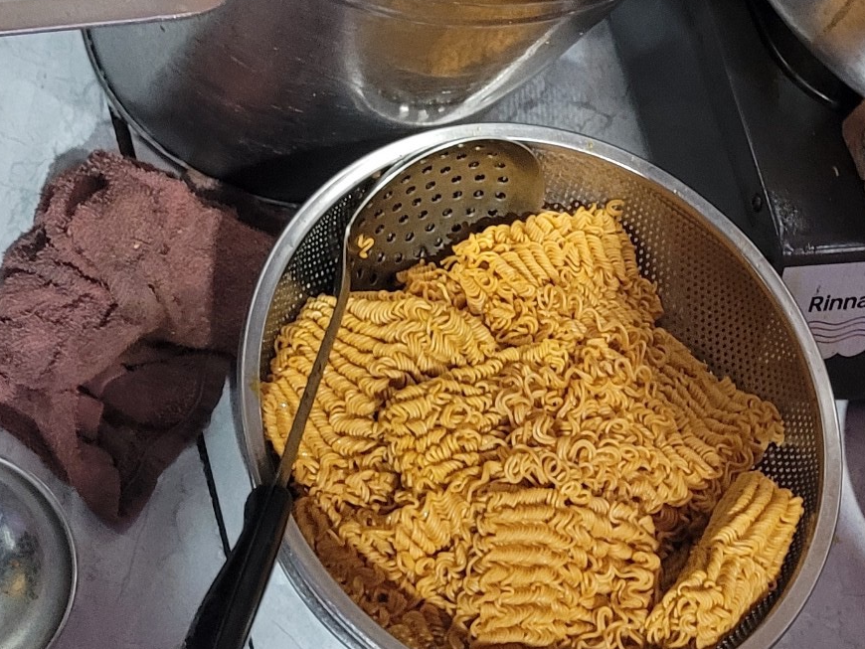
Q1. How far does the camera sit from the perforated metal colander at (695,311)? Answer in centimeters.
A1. 84.8 cm

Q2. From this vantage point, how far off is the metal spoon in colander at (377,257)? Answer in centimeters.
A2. 80.8 cm

